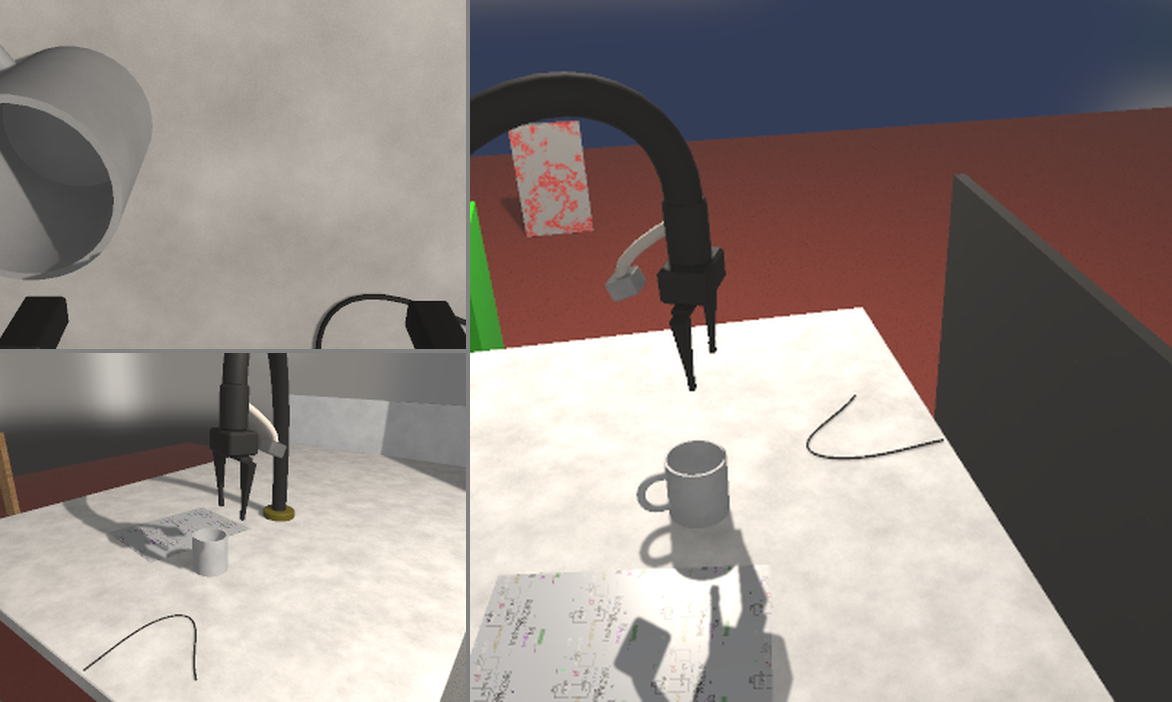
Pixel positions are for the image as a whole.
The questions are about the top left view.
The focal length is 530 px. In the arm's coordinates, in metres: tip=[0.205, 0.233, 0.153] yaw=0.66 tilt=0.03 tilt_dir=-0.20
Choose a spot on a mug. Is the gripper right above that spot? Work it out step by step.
Mug: at (22, 158)
Where the gripper would land: (234, 105)
Offset right in the picture ≈ -0.103 m
Offset up in the picture ≈ -0.028 m
Picture right, in the arm's axes = (cos(yaw), sin(yaw)) = (cos(0.66), sin(0.66)) = (0.790, 0.613)
Picture up, in the arm's axes = (-sin(yaw), cos(yaw)) = (-0.613, 0.790)
Move = offset right × picture right + offset up × picture up = -0.103 × (0.790, 0.613) + (-0.028) × (-0.613, 0.790) = (-0.064, -0.085) m
New position = tip + move = (0.205, 0.233) + (-0.064, -0.085) = (0.141, 0.148) m
Distance to move = √((-0.064)² + (-0.085)²) = 0.106 m
Lined up (within 0.02 m)? 0.106 ≥ 0.02, so no
